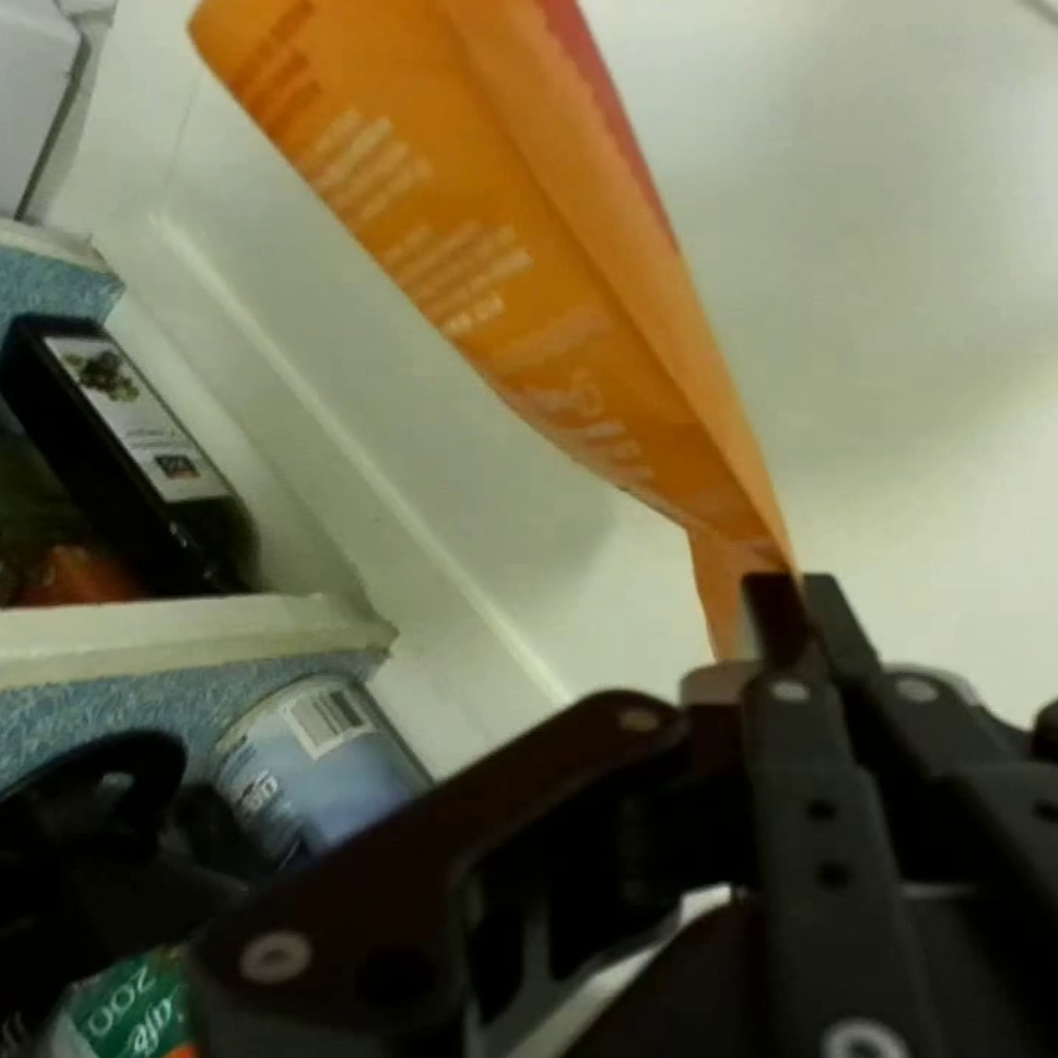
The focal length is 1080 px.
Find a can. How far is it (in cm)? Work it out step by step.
Pixel: (316, 772)
Edges: (238, 818), (384, 716)
Size in pixels = √((384 - 238)² + (818 - 716)²) = 178 px
True size ≈ 8.4 cm
Distance = focal length × true size / size in pixels = 1080 × 8.4 / 178 = 51.0 cm
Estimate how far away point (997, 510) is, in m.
0.36
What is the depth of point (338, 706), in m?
0.54
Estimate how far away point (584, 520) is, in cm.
47.8
